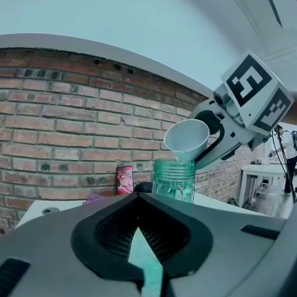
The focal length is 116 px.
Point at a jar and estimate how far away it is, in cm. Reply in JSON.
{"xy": [173, 177], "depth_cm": 14.6}
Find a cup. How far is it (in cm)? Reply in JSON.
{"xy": [187, 141], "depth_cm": 20.8}
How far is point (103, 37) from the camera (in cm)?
40.4
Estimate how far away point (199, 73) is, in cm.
67.3
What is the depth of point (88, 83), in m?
0.513
